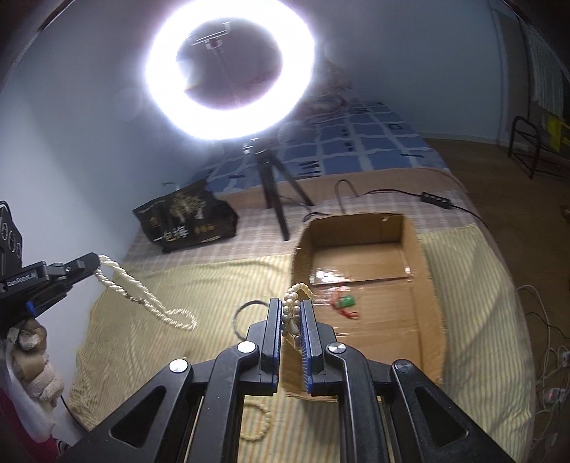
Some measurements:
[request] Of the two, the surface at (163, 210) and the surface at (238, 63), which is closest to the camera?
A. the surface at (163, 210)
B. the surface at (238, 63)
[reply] B
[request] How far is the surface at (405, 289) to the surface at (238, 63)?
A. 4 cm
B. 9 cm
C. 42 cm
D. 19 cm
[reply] C
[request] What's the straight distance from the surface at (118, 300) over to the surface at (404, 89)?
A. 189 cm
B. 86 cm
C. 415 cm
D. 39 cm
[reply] A
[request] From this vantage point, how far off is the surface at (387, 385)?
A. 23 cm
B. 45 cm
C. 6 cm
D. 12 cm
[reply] C
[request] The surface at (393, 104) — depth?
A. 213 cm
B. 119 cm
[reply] B
